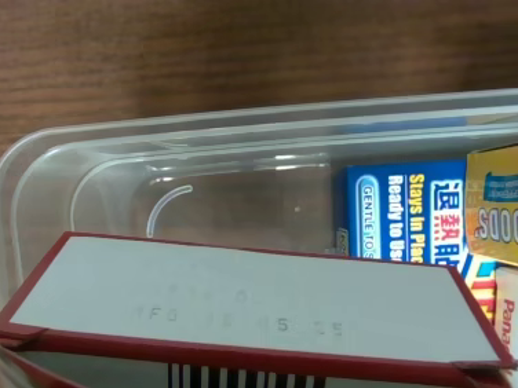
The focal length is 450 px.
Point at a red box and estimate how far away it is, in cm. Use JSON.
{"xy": [221, 370], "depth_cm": 5.8}
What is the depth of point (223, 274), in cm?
7.2
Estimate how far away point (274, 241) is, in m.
0.211
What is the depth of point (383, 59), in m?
0.199
